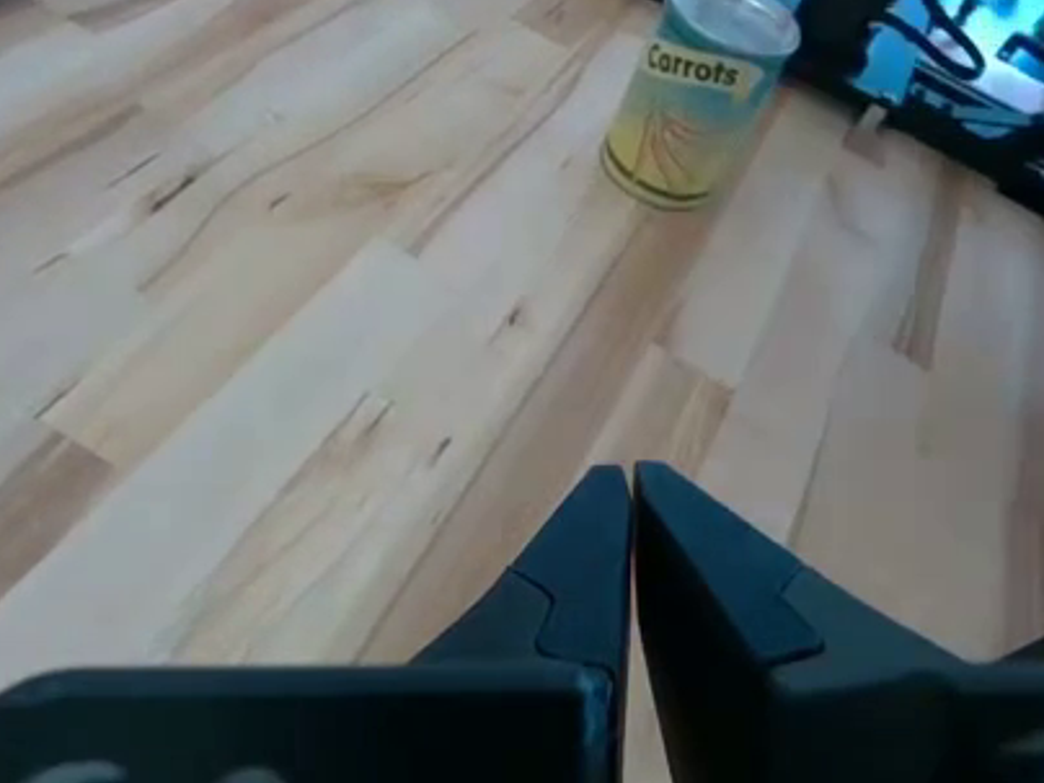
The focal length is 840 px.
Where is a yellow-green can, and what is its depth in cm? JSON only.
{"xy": [717, 50], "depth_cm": 38.2}
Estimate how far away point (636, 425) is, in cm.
35.3
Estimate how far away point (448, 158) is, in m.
0.423
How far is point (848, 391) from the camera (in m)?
0.401
